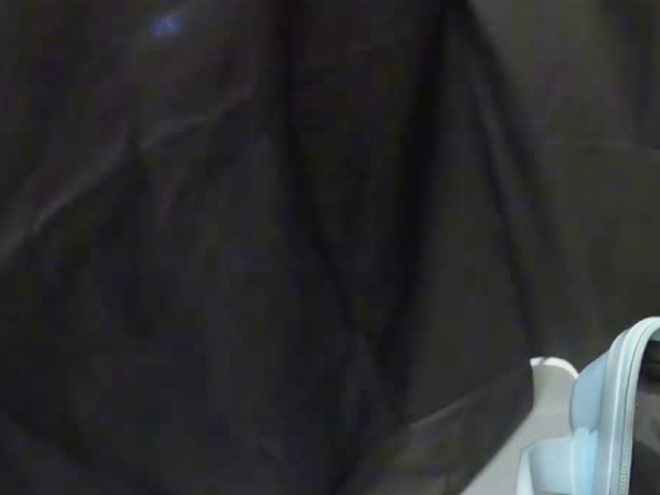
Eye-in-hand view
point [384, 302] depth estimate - 61 cm.
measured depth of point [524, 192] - 70 cm.
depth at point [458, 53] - 55 cm.
